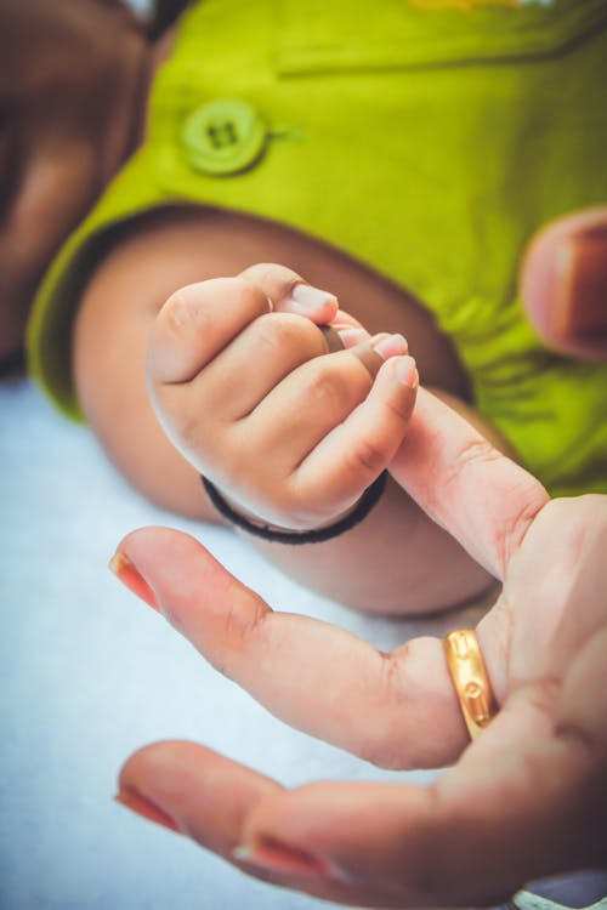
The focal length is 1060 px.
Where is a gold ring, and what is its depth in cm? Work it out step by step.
Position in the image: (470, 680)
Edge pixels: (457, 629), (482, 731)
Size in pixels = sqrt((482 - 457)^2 + (731 - 629)^2) = 105 px
Actual size ≈ 1.9 cm
Distance = focal length * actual size / size in pixels = 1060 * 1.9 / 105 = 19.2 cm
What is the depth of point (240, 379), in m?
0.208
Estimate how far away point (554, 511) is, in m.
0.198
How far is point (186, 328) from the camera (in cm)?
20.4
